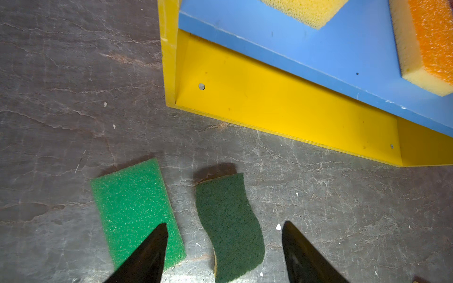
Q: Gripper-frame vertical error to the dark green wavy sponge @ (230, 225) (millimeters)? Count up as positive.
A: -91
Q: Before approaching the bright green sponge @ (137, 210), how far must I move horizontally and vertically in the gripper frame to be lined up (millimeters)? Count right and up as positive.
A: -96, -56
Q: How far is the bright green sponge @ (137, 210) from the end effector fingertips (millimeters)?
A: 127
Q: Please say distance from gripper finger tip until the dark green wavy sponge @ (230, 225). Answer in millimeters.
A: 115
